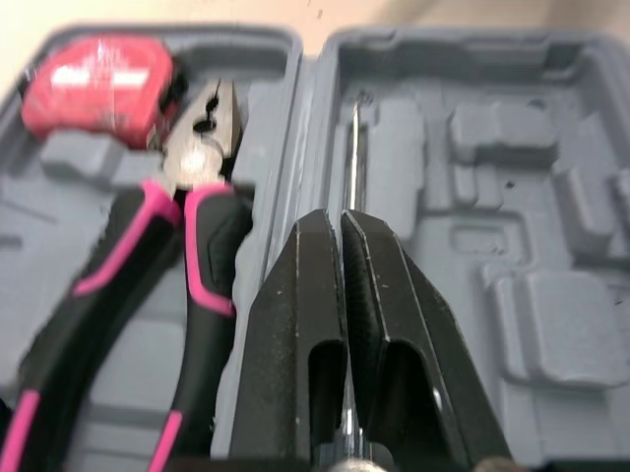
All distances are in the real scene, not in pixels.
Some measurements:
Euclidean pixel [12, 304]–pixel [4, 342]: 1.4 centimetres.
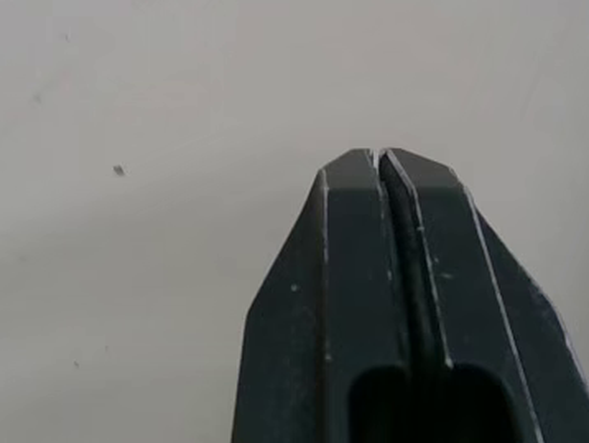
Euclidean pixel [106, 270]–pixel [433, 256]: 8.8 centimetres.
